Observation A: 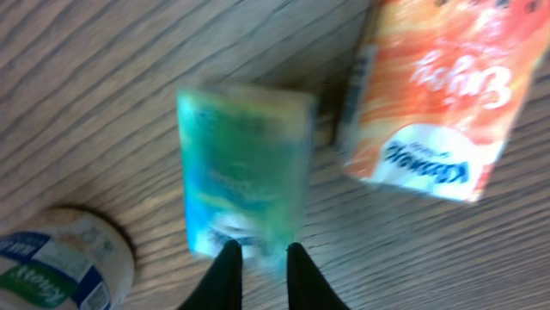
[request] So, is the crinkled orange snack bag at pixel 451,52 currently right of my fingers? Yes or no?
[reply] yes
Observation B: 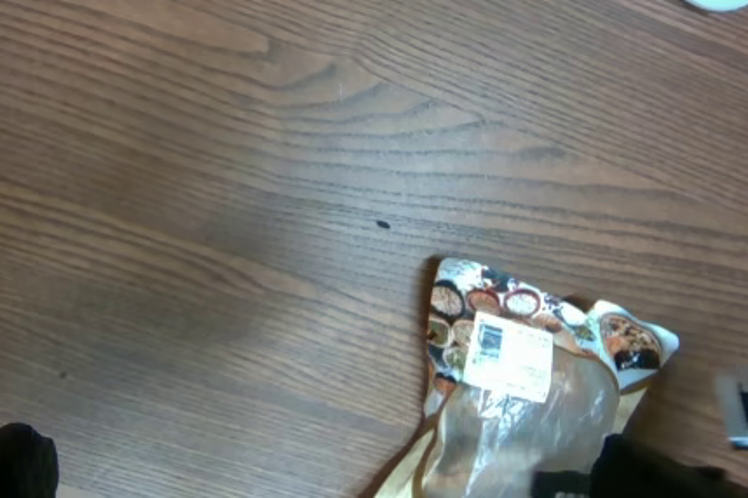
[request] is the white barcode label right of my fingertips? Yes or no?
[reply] yes
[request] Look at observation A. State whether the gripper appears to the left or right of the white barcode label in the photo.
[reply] right
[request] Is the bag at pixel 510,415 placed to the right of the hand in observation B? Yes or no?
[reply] yes
